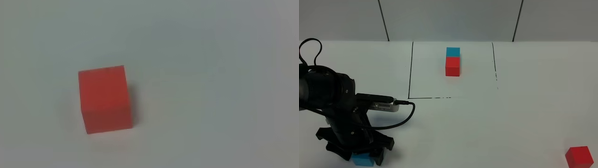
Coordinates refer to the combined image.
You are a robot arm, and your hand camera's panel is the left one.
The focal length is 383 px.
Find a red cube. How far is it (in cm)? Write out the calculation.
Pixel: (104, 98)
Edges: (101, 68), (109, 131)
Span in the image = √((109 − 101)² + (131 − 68)²) = 64 px
Physical span ≈ 4.6 cm
Distance from the camera = focal length × physical span ÷ span in the image = 383 × 4.6 ÷ 64 = 27.5 cm
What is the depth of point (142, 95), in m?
0.30
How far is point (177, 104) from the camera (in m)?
0.29
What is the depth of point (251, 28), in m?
0.33
